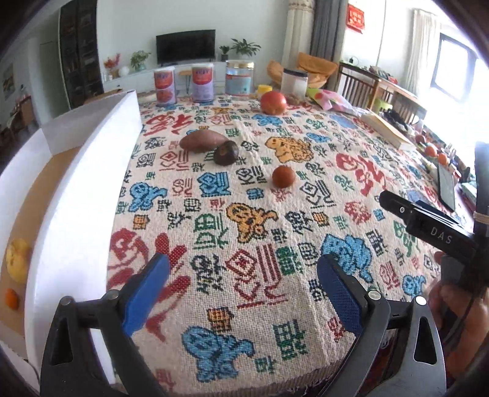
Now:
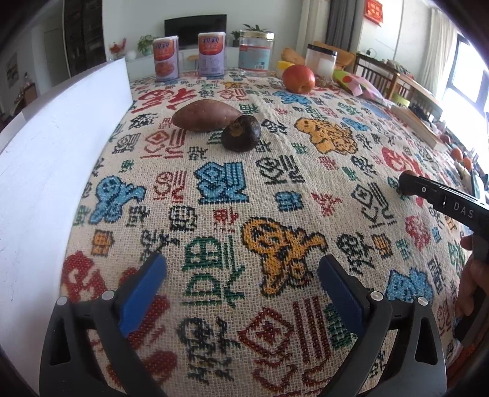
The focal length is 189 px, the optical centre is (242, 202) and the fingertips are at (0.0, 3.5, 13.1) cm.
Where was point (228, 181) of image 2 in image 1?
[218, 184]
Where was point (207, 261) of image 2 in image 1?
[207, 226]
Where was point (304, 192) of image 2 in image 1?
[265, 188]
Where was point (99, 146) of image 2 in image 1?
[125, 162]
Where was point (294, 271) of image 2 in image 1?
[256, 230]
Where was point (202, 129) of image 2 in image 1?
[200, 150]
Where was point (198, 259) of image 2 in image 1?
[202, 225]
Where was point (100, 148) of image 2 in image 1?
[125, 164]
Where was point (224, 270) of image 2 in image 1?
[217, 230]
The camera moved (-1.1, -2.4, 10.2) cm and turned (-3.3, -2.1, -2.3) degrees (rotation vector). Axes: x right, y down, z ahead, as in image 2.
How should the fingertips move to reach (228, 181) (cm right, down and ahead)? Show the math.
Match in image 1: (218, 184)
Lens distortion: small
Corrected for the turn = (218, 184) rotated by (3.3, 2.1, 2.3) degrees = (226, 172)
Disparity in y = 172 − 181 = -9 px, too small to triangulate
Depth by eye ≈ 16.1 cm
Right of the camera = (x − centre x) × depth ÷ focal length = (228 − 242) × 16.1 ÷ 189 = -1.2 cm
Down from the camera = (y − centre y) × depth ÷ focal length = (181 − 202) × 16.1 ÷ 189 = -1.8 cm
From the fingertips = (right, down, depth) − fingertips = (-1.2, -1.8, 16.1) − (0.0, 3.5, 13.1) = (-1.2, -5.3, 3.0) cm
Between the fingers? no
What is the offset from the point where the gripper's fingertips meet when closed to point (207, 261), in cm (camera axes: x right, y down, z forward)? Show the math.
Match in image 1: (207, 226)
Lens distortion: small
Corrected for the turn = (207, 226) rotated by (3.3, 2.1, 2.3) degrees = (214, 214)
Disparity in y = 214 − 261 = -47 px
Pixels from centre = 214 − 202 = 12 px
Depth = (focal length × move down − pixels from centre × move ahead) ÷ disparity = (189 × (-2.4) − 12 × 10.2) ÷ (-47) = (-453.6 − 122.4) ÷ (-47) = -576 ÷ (-47) = 12.3 cm
Right of the camera ≈ -2.4 cm
Down from the camera ≈ 4.1 cm
From the fingertips = (right, down, depth) − fingertips = (-2.4, 4.1, 12.3) − (0.0, 3.5, 13.1) = (-2.4, 0.6, -0.8) cm
Between the fingers? maybe
